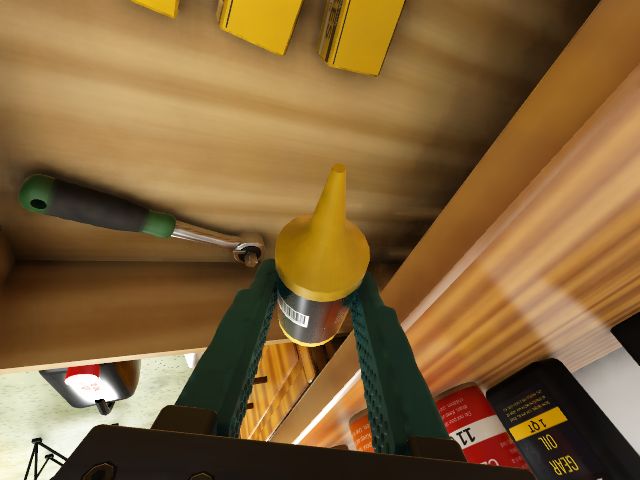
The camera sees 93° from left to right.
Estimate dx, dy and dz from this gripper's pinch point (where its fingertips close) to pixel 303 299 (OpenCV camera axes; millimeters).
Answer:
(-5, 3, -42)

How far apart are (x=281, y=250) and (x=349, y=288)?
3.1cm

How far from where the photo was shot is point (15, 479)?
250.3 cm

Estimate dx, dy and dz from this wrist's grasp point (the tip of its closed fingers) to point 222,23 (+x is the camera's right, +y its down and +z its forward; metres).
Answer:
(-0.052, -0.142, 0.004)

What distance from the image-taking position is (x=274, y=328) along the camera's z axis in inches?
12.15

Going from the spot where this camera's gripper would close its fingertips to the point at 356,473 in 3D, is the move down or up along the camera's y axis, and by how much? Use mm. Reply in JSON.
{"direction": "down", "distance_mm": 19}

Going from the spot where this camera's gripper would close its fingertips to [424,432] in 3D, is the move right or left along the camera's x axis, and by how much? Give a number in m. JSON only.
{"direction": "right", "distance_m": 0.027}

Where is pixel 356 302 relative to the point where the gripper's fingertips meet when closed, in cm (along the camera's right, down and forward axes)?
(1.9, 0.8, -2.5)

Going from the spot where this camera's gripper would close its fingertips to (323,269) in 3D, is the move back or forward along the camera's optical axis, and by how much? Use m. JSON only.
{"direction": "back", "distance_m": 0.052}

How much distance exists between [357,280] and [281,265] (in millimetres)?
31

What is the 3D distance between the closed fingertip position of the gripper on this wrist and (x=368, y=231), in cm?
22.9

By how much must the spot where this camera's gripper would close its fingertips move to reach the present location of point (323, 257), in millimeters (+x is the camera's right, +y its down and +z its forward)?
(3, -15, -54)

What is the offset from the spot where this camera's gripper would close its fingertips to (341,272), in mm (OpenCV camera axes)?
(10, -9, -51)

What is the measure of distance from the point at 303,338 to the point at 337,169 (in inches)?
4.23

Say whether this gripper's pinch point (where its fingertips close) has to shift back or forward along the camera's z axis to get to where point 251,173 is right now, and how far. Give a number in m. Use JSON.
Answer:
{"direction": "forward", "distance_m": 0.111}

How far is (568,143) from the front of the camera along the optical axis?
0.394 ft

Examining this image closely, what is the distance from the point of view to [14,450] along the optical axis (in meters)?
2.132

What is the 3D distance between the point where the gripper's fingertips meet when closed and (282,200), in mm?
160

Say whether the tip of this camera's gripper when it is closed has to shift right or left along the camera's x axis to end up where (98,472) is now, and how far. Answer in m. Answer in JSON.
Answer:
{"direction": "left", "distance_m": 0.032}

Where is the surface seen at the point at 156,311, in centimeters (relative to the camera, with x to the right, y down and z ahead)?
(-15.0, 6.6, 28.0)
